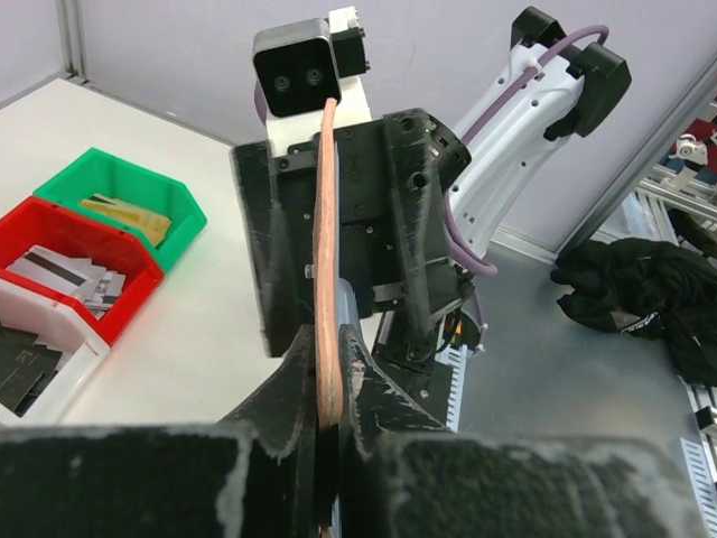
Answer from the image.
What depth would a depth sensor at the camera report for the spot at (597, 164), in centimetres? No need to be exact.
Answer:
82 centimetres
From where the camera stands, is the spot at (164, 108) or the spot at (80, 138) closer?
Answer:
The spot at (80, 138)
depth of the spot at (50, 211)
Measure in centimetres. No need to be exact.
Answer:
56 centimetres
